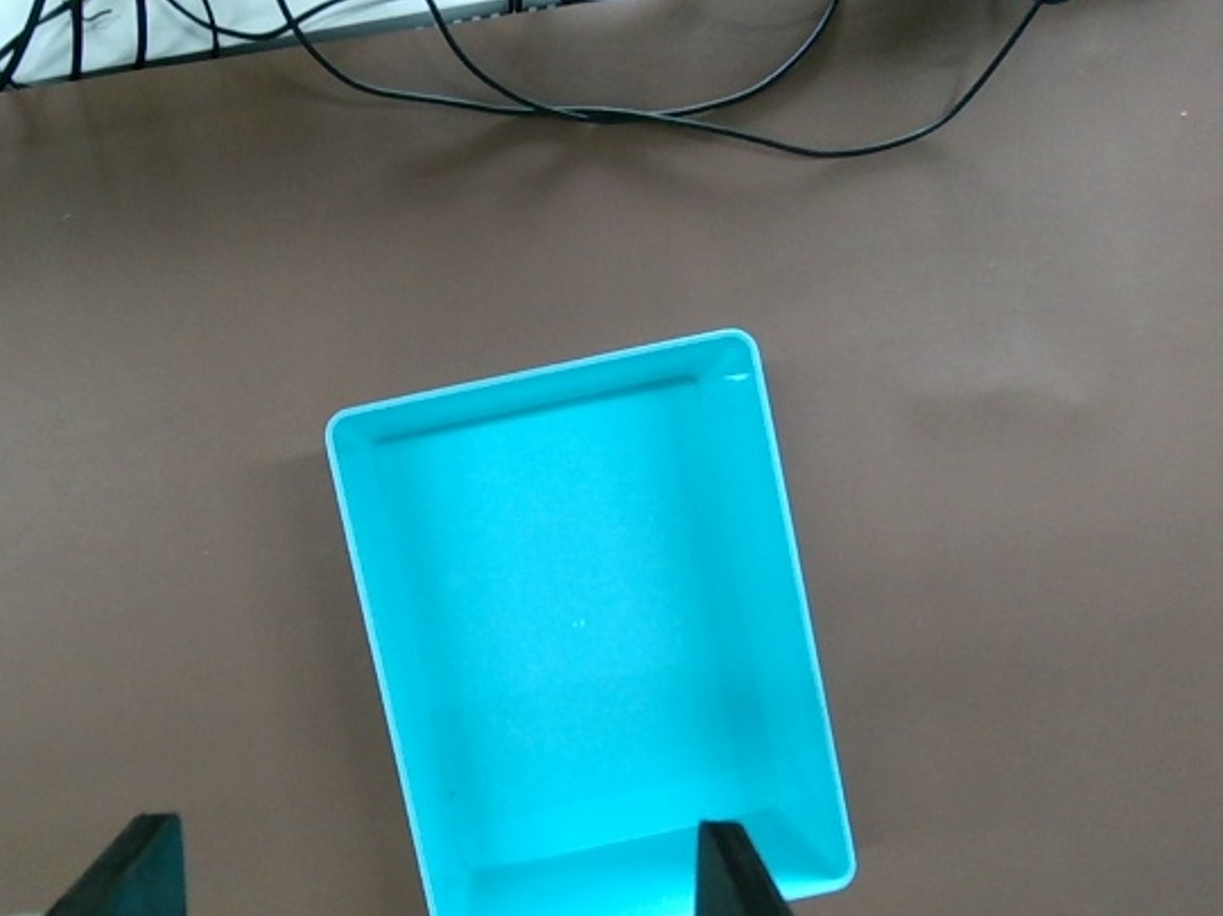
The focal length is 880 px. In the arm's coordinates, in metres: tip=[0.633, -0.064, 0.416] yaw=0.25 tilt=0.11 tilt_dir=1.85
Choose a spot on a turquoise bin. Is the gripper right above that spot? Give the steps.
Turquoise bin: at (577, 568)
Where the gripper would land: (485, 605)
Error right in the image ≈ 0.062 m
Error up in the image ≈ 0.023 m
Image right, in the arm's axes = (cos(yaw), sin(yaw)) = (cos(0.25), sin(0.25)) = (0.969, 0.247)
Image up, in the arm's axes = (-sin(yaw), cos(yaw)) = (-0.247, 0.969)
Move = error right × image right + error up × image up = 0.062 × (0.969, 0.247) + 0.023 × (-0.247, 0.969) = (0.054, 0.038) m
Target = tip + move = (0.633, -0.064) + (0.054, 0.038) = (0.687, -0.026) m
Distance to move = √(0.054² + 0.038²) = 0.066 m
Lined up (within 0.02 m)? 0.066 ≥ 0.02, so no
